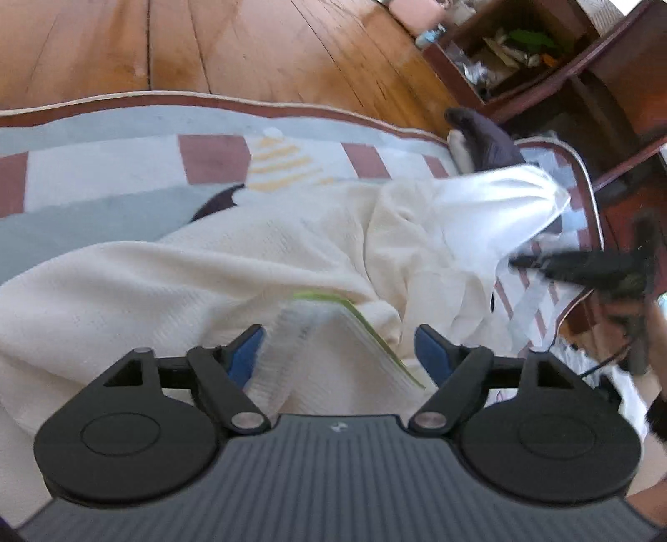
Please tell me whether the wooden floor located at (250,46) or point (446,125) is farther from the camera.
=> point (446,125)
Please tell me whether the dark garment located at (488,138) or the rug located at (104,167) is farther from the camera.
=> the dark garment
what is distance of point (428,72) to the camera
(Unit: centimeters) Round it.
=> about 90 centimeters
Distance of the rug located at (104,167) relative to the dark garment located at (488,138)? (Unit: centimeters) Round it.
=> about 65 centimeters
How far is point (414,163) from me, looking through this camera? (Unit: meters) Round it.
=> about 0.48 meters
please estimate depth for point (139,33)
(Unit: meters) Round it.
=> about 0.23 meters
